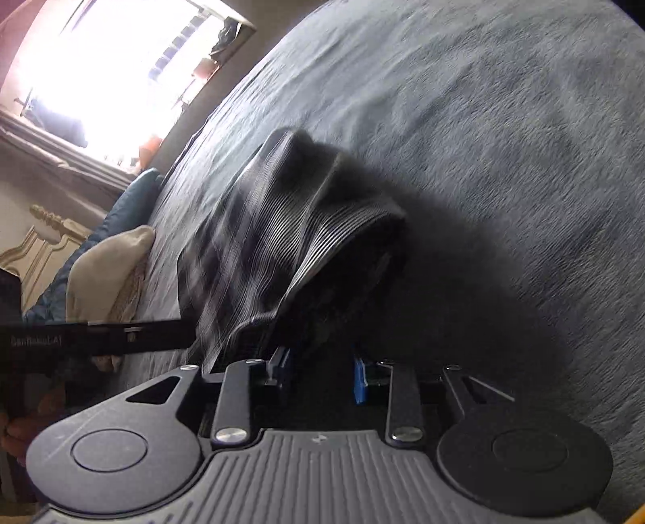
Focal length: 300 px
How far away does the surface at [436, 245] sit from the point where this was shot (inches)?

6.0 inches

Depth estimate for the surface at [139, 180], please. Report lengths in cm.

125.6 centimeters

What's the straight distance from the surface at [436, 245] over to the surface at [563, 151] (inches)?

3.6 inches

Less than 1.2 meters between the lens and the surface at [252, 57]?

no

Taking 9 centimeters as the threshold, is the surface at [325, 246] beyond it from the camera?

yes

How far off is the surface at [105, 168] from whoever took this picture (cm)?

162.9 centimeters

